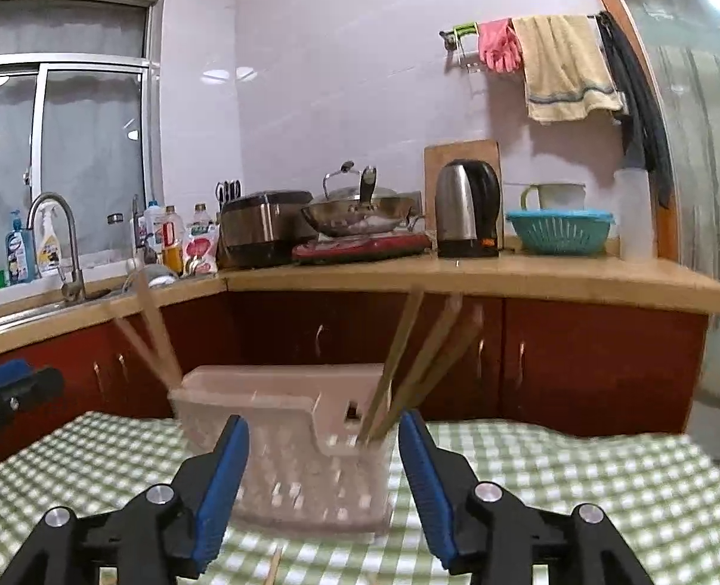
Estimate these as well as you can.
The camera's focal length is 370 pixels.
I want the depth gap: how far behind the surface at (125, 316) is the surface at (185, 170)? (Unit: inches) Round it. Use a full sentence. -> Measured from the camera, the surface at (185, 170) sits behind the surface at (125, 316) by 28 inches.
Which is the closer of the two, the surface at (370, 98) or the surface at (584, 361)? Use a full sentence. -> Comparing how far the surface at (370, 98) and the surface at (584, 361) are from the camera, the nearer is the surface at (584, 361).
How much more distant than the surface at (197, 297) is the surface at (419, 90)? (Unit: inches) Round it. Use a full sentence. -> The camera's distance to the surface at (419, 90) is greater than its distance to the surface at (197, 297) by 9 inches.
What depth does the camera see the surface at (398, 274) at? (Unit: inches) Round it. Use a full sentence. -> Seen from the camera, the surface at (398, 274) lies at a depth of 26 inches.
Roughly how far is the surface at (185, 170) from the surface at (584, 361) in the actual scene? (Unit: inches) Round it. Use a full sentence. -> Measured point to point, the surface at (185, 170) and the surface at (584, 361) are 62 inches apart.
